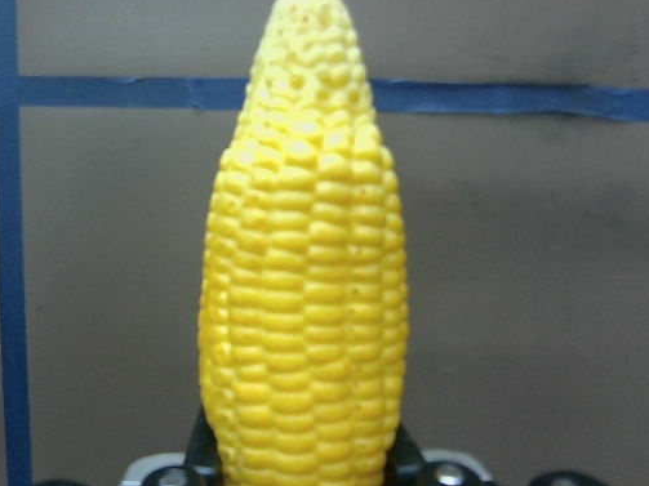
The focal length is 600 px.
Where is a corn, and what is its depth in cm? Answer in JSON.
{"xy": [302, 319], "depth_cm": 11.0}
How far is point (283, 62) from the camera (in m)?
0.113
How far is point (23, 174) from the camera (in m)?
0.200
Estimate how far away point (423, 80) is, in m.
0.182
